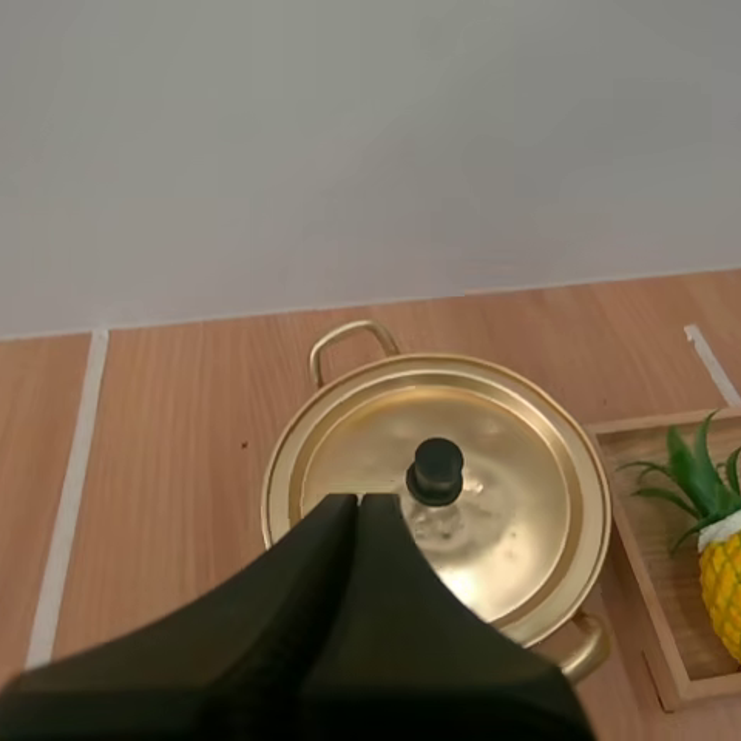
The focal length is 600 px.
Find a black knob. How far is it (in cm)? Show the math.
Position in the image: (437, 473)
Opposite edges: (432, 507), (437, 437)
Apparent span = √((437 − 432)² + (507 − 437)²) = 70 px
Real span ≈ 3.5 cm
Depth = focal length × real span ÷ apparent span = 600 × 3.5 ÷ 70 = 30.0 cm
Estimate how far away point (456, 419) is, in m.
0.324
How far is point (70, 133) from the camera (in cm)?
32.6
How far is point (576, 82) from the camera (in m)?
0.355
